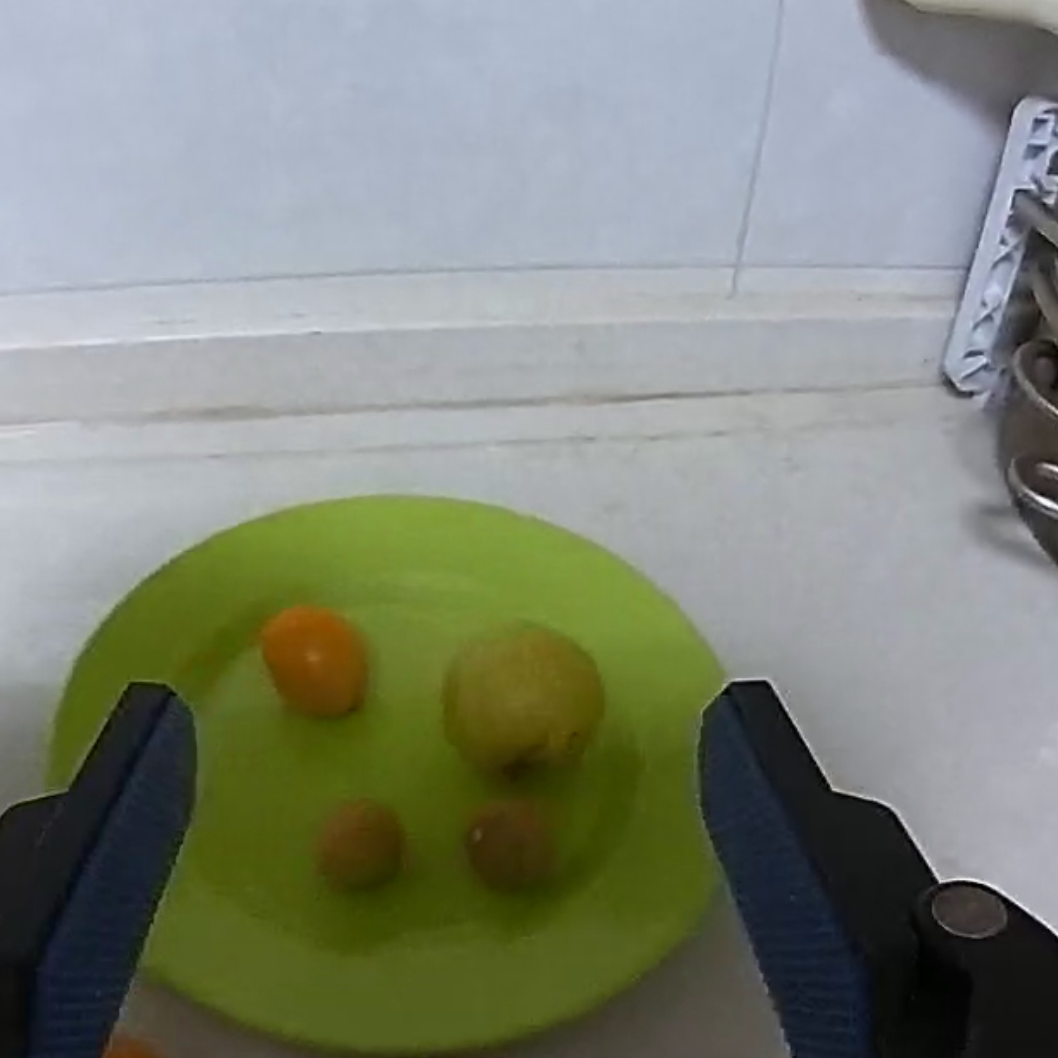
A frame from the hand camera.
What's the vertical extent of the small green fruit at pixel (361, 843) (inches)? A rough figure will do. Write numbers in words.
one inch
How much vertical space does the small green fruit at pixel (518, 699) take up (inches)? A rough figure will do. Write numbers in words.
two inches
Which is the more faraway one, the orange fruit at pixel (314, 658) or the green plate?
the orange fruit
